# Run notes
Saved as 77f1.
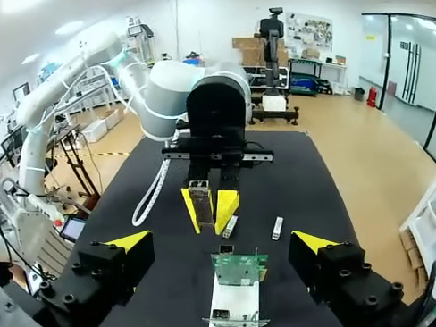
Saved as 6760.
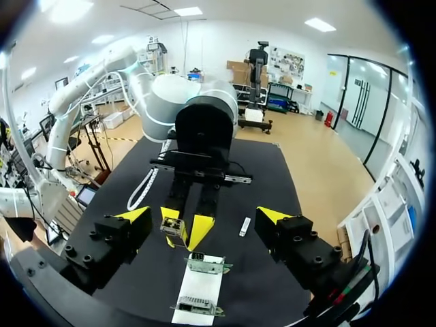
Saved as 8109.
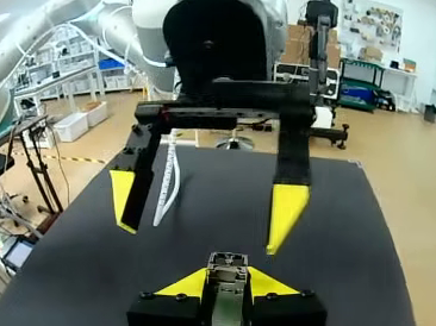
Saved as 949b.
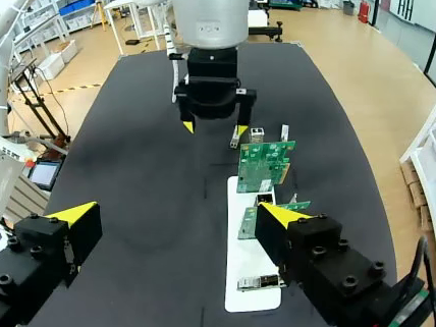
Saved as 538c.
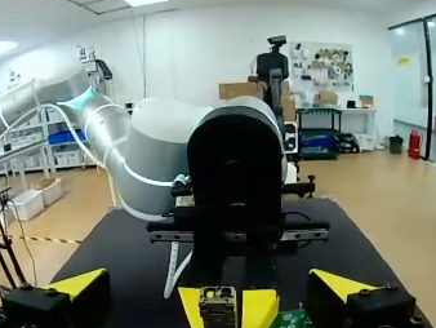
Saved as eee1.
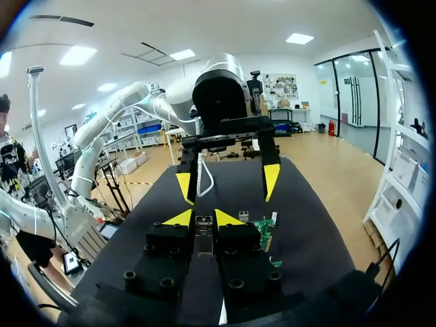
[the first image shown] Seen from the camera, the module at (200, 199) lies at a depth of 0.136 m.
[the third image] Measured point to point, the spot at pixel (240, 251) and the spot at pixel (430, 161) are 2.764 m apart.
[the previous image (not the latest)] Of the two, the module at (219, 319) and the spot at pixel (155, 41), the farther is the spot at pixel (155, 41).
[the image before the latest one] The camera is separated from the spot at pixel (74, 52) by 4.011 m.
